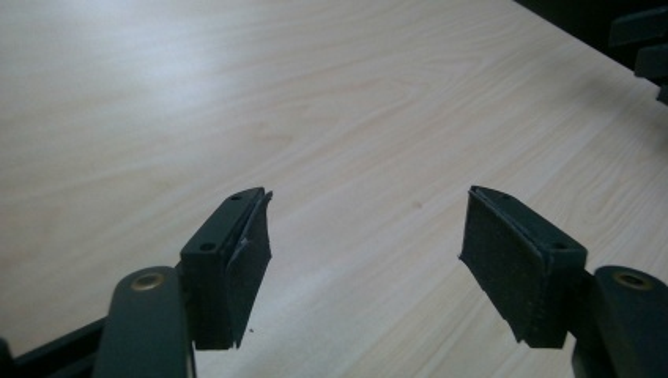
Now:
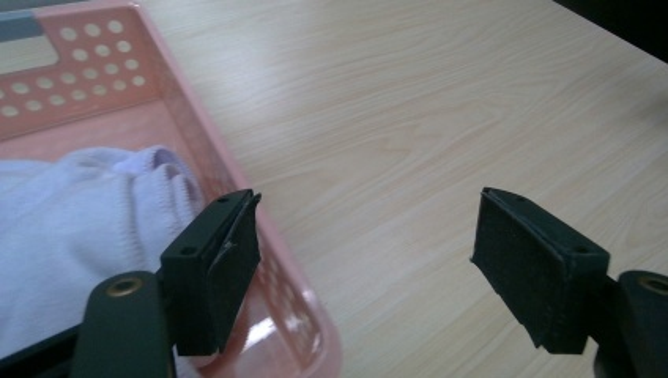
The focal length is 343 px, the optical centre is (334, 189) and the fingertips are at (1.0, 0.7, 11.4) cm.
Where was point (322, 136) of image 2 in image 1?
[174, 120]
